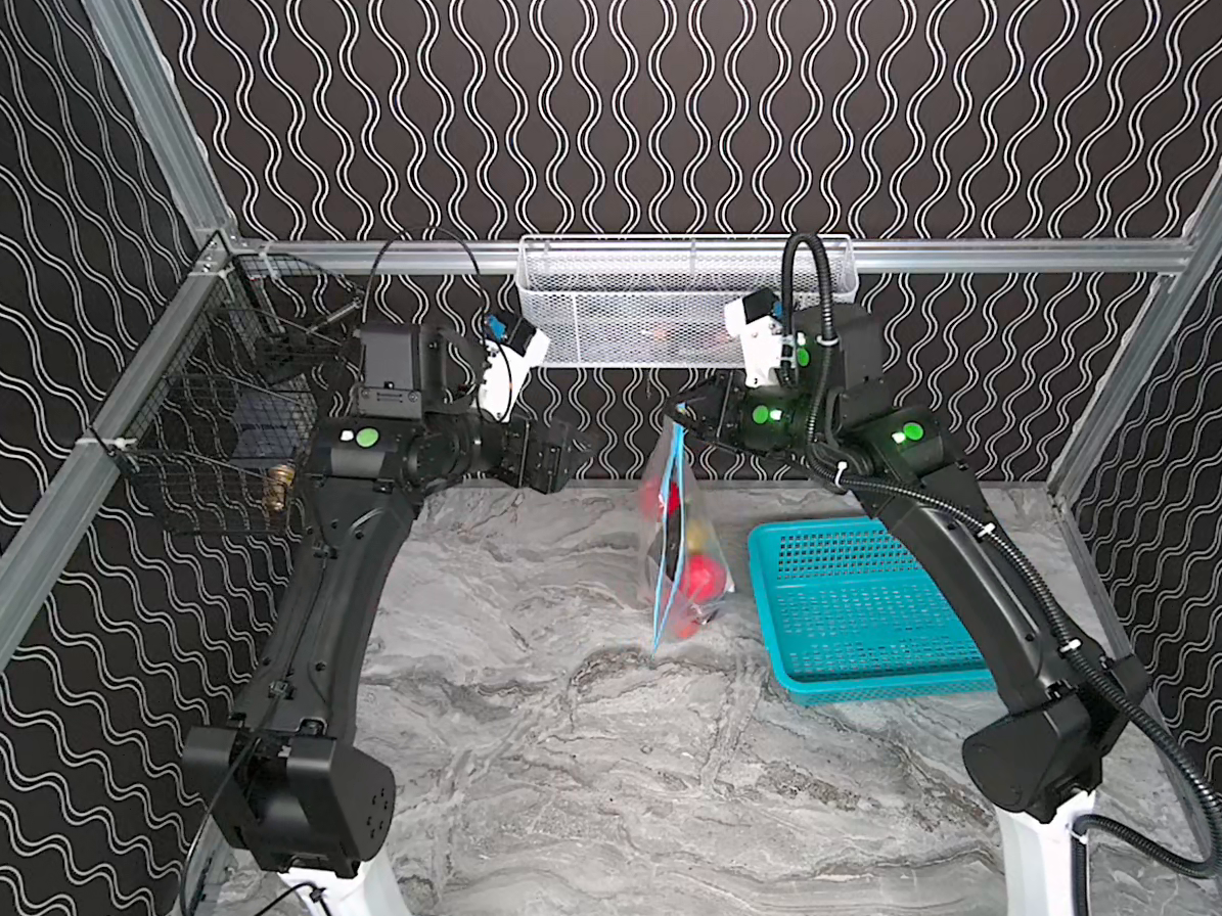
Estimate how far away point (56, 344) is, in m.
0.690
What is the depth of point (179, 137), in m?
0.829
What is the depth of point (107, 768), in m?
0.758
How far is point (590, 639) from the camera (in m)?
1.051
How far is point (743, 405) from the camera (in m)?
0.671
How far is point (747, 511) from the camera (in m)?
1.194
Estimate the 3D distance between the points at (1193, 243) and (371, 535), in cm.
100.7
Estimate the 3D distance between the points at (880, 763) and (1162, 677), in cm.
42.7
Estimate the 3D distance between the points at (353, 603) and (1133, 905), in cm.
86.1
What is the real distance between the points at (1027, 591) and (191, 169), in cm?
96.1
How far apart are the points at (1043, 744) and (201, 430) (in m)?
0.973
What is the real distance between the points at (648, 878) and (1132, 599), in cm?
78.6
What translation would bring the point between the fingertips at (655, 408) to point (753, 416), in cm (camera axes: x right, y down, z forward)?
8.5, 2.6, -9.2
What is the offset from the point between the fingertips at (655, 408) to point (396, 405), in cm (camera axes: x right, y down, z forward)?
-20.0, 3.2, -16.6
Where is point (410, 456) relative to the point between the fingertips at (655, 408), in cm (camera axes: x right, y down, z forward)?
-17.7, 7.7, -20.4
